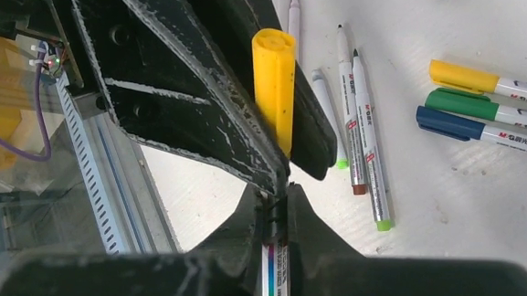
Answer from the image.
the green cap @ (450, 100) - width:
1.5 cm.
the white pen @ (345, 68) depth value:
26.8 cm.
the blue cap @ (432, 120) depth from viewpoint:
23.1 cm.
